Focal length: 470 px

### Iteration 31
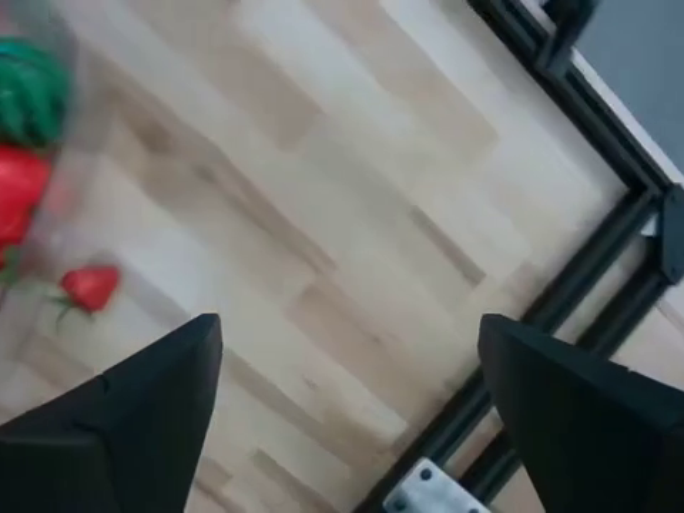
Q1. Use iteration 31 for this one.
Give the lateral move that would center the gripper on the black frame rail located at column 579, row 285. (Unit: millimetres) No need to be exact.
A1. 198 millimetres to the right


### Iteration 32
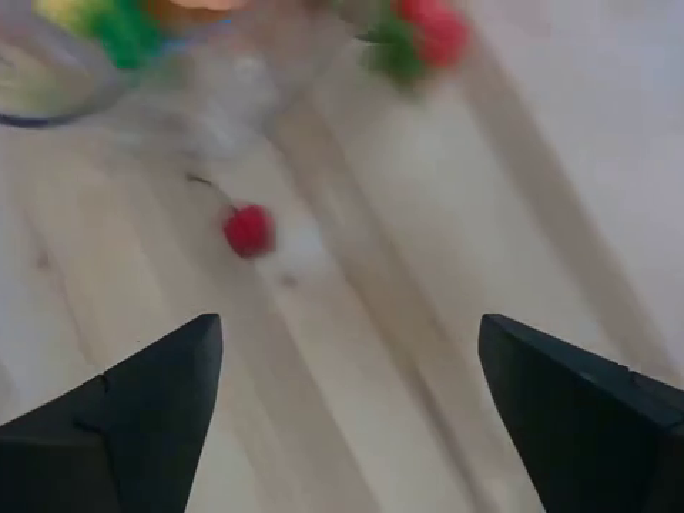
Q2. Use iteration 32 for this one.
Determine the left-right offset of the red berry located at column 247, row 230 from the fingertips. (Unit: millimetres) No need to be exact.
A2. 41 millimetres to the left

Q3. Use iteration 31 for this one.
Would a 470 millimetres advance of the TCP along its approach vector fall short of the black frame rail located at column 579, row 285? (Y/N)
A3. N

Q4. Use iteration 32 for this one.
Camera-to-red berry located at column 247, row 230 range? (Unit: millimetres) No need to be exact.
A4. Approximately 192 millimetres

